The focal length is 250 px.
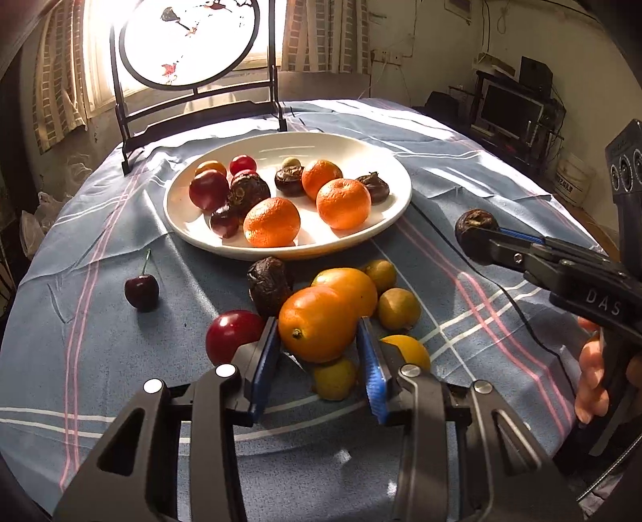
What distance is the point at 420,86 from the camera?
1.127 metres

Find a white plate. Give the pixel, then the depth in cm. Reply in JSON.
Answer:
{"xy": [385, 161], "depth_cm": 26.8}

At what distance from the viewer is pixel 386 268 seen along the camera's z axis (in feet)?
0.515

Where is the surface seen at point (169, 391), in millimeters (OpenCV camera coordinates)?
(-51, 44, 65)

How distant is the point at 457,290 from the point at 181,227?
230mm

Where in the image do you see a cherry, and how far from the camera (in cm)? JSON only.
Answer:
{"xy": [141, 291], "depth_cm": 14.7}

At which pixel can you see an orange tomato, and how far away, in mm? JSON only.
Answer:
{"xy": [317, 323], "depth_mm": 100}

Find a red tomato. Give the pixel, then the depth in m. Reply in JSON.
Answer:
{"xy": [233, 333], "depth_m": 0.112}

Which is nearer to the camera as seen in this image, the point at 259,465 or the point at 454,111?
the point at 259,465

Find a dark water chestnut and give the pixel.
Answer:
[476,231]

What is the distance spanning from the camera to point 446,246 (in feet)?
0.694

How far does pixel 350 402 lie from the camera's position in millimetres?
119

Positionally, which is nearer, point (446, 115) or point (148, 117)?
point (148, 117)

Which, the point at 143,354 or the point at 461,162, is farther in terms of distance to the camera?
the point at 461,162

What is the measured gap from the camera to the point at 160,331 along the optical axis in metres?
0.145

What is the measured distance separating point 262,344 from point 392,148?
0.413 meters

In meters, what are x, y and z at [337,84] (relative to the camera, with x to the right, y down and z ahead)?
(0.094, -0.889, 0.987)

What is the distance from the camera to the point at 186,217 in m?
0.210

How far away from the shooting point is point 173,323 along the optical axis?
0.493ft

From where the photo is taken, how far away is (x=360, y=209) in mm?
191

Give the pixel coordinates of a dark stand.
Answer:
[193, 60]

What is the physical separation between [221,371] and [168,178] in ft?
1.130

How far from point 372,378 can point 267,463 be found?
2.99 inches
